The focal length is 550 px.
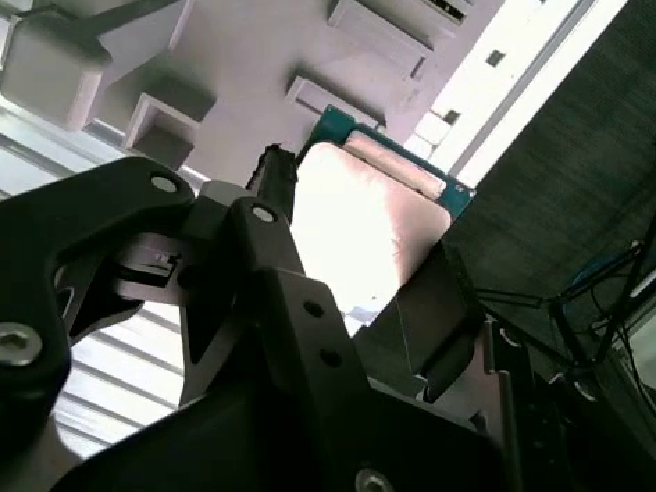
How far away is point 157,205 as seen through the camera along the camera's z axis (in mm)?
101

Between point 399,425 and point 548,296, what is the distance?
142.2cm

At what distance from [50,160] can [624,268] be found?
4.019 feet

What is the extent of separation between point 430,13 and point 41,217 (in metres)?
0.237

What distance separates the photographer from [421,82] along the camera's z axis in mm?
310

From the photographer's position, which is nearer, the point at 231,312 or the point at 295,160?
the point at 231,312

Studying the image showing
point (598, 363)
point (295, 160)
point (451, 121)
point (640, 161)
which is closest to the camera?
point (295, 160)

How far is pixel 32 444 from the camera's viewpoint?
0.212 ft

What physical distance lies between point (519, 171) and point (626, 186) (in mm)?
249

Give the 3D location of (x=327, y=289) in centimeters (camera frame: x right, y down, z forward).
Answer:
(0.0, 0.8, 9.6)

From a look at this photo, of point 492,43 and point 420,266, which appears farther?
point 492,43

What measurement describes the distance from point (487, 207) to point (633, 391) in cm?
48.5

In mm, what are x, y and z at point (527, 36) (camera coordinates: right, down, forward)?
(109, -115, 303)

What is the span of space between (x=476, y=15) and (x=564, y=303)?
1.065 metres

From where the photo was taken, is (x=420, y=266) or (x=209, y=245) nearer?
(x=209, y=245)

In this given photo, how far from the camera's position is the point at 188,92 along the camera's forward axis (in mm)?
312

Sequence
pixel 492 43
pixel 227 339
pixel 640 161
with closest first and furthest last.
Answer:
pixel 227 339
pixel 492 43
pixel 640 161

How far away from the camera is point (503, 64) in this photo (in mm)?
311

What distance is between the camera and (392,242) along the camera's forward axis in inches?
5.95

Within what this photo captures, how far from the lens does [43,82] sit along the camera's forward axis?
0.586 ft

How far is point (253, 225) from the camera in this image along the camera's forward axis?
10.6cm

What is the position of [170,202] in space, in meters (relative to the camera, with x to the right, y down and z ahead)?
(-0.030, -0.008, 0.104)

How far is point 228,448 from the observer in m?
0.070
